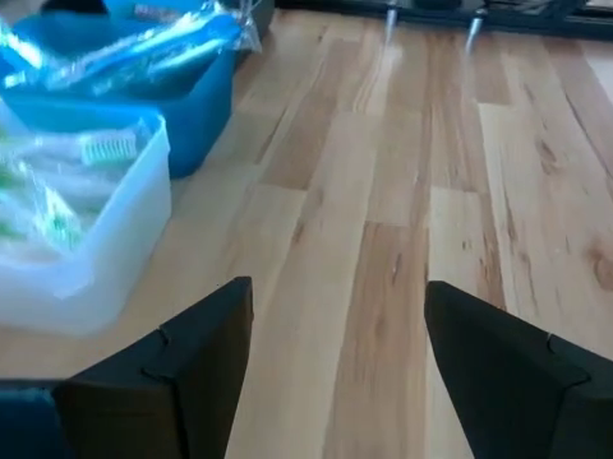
distance from camera to the spot at pixel [4, 305] (m) ... 0.19
which farther the spot at pixel [448, 24] or the spot at pixel [497, 358] ... spot at pixel [448, 24]
the spot at pixel [424, 374] observed depth (m) ... 0.21
the spot at pixel [401, 186] camera depth (m) ... 0.31
